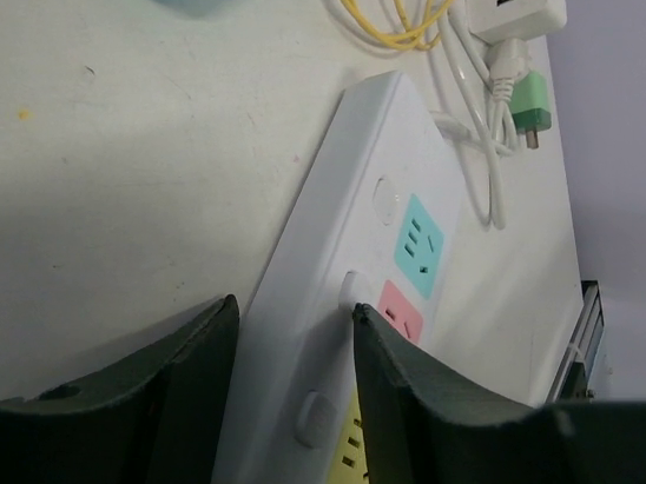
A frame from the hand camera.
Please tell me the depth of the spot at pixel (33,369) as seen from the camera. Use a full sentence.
The spot at pixel (33,369) has a depth from the camera of 106 millimeters.

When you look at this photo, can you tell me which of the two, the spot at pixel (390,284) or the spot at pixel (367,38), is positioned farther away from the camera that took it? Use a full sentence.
Comparing how far the spot at pixel (390,284) and the spot at pixel (367,38) are from the camera, the farther is the spot at pixel (367,38).

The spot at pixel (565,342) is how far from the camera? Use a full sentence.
The depth of the spot at pixel (565,342) is 513 millimeters.

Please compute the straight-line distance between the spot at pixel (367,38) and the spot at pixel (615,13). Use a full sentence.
Between the spot at pixel (367,38) and the spot at pixel (615,13), the distance is 483 millimeters.

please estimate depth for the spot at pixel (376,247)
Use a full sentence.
The image puts the spot at pixel (376,247) at a depth of 167 millimeters.

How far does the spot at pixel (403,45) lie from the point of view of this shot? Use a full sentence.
The distance between the lens and the spot at pixel (403,45) is 241 millimeters.

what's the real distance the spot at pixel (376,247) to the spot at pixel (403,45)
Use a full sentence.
The distance of the spot at pixel (376,247) from the spot at pixel (403,45) is about 129 millimeters.

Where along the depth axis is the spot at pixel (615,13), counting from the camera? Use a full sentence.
The range from the camera to the spot at pixel (615,13) is 553 millimeters.

